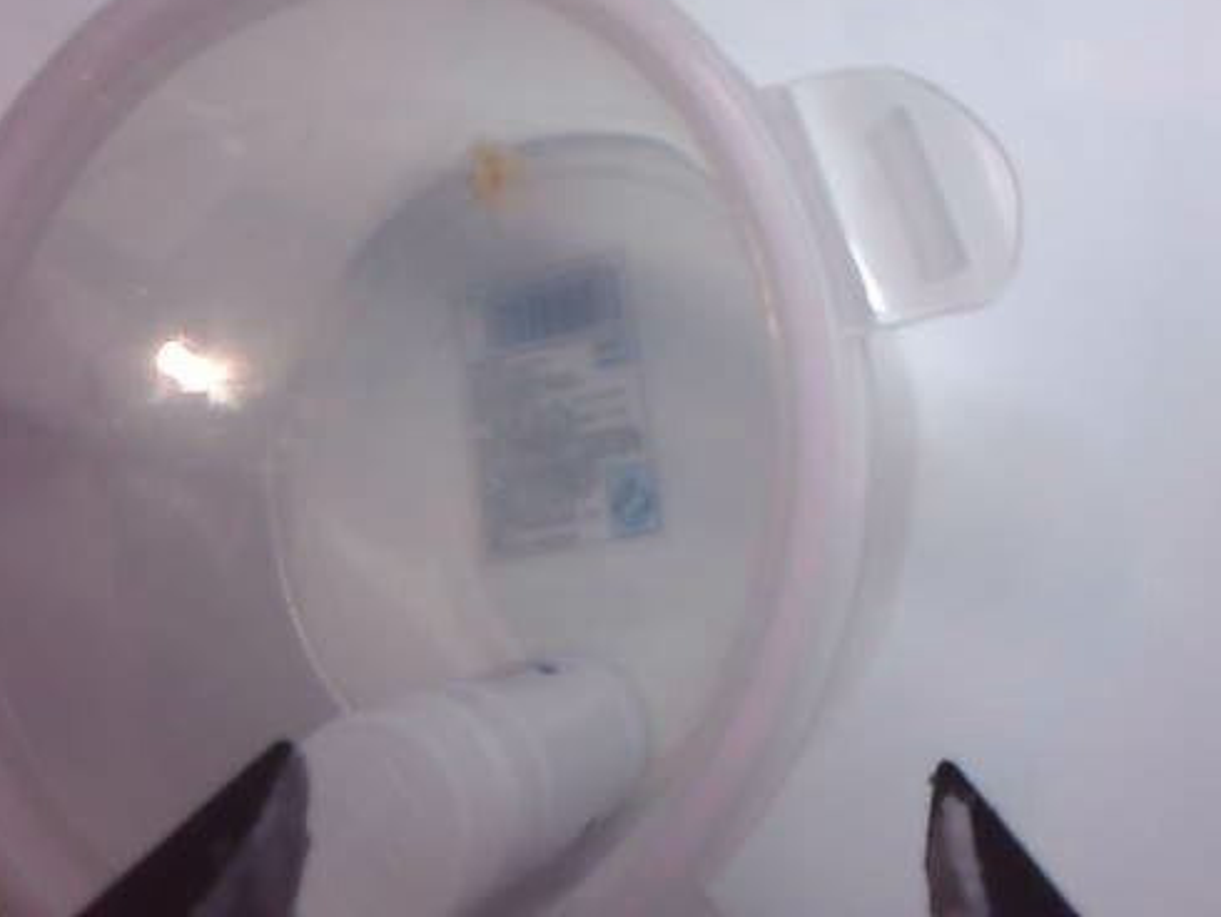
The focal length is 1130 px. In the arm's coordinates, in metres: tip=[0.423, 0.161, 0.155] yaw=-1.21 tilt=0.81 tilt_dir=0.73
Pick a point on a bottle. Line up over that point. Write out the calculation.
Bottle: at (469, 778)
Going straight down, the gripper lands at: (767, 697)
Gap right in the image ≈ -0.050 m
Gap up in the image ≈ -0.015 m
Image right, in the arm's axes = (cos(yaw), sin(yaw)) = (cos(-1.21), sin(-1.21)) = (0.353, -0.936)
Image up, in the arm's axes = (-sin(yaw), cos(yaw)) = (0.936, 0.353)
Move = gap right × image right + gap up × image up = -0.050 × (0.353, -0.936) + (-0.015) × (0.936, 0.353) = (-0.032, 0.042) m
New position = tip + move = (0.423, 0.161) + (-0.032, 0.042) = (0.391, 0.203) m
Length of the move = √((-0.032)² + 0.042²) = 0.053 m
Lined up before moving (within 0.02 m)? 0.053 ≥ 0.02, so no
